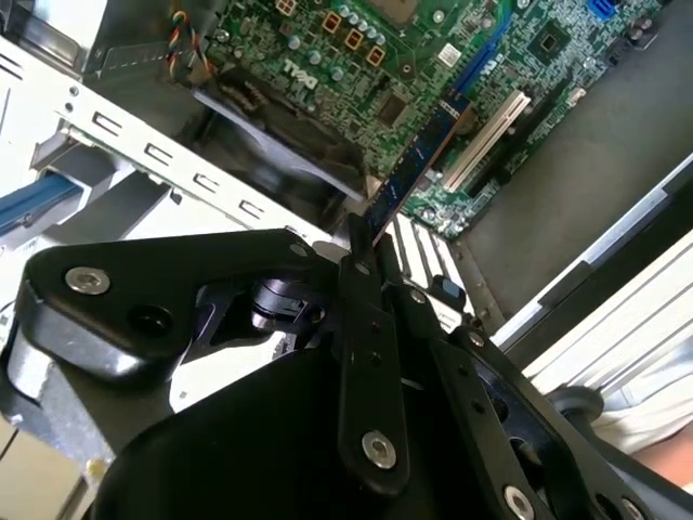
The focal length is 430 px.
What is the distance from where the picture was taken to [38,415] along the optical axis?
0.245ft

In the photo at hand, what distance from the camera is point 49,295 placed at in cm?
6.5

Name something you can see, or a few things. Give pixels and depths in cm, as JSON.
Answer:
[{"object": "ram", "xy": [419, 160], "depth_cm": 14.6}]

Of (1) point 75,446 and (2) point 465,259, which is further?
(2) point 465,259

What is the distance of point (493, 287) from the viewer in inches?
11.87

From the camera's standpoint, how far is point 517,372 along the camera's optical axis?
0.353ft

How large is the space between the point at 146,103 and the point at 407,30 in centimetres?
18.3

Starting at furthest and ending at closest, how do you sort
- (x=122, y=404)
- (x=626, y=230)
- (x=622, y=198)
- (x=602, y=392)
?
(x=602, y=392)
(x=622, y=198)
(x=626, y=230)
(x=122, y=404)

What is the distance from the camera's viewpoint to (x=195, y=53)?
262 millimetres

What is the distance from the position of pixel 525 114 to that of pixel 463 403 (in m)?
0.29

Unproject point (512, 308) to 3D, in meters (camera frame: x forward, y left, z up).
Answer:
(0.274, -0.107, -0.031)

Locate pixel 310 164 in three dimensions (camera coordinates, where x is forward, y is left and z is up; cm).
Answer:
(19.6, 1.6, 4.3)

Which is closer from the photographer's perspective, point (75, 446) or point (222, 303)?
point (75, 446)

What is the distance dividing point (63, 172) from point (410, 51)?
0.27m

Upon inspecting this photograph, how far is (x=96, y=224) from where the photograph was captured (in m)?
0.27

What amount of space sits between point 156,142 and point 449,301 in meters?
0.16

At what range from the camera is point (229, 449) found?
0.06 metres

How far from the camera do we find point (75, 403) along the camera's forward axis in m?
0.06
